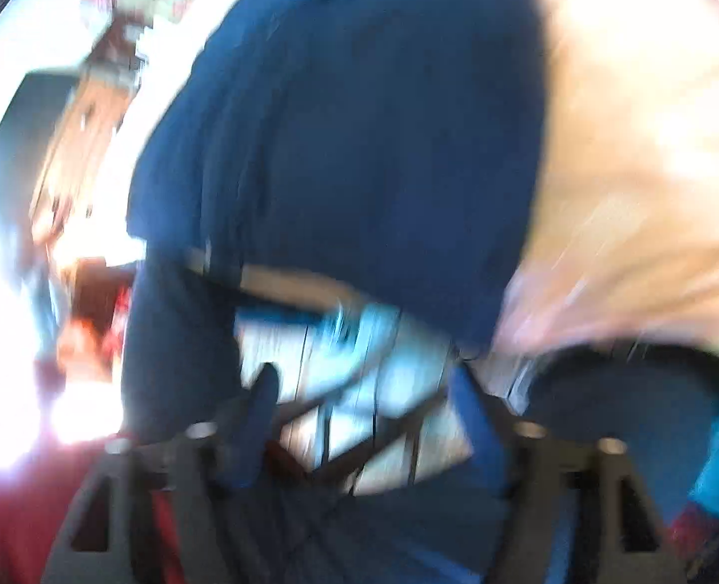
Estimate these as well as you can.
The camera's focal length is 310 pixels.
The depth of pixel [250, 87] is 8.9 in.
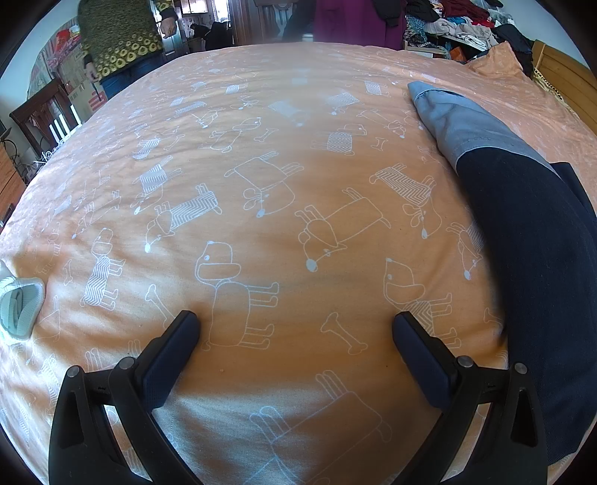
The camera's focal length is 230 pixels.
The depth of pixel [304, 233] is 4.6 in.
